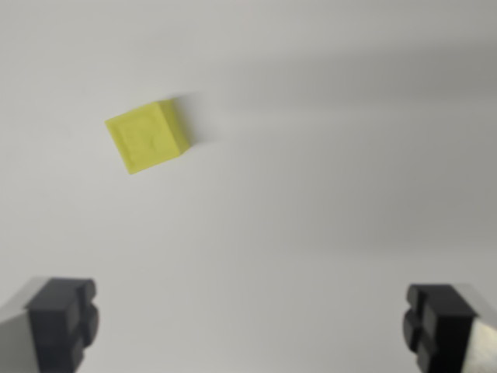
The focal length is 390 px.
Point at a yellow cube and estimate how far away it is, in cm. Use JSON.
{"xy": [149, 137], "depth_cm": 36.9}
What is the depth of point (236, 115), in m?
0.410
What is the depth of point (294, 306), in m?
0.460
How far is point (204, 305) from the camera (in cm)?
46.4
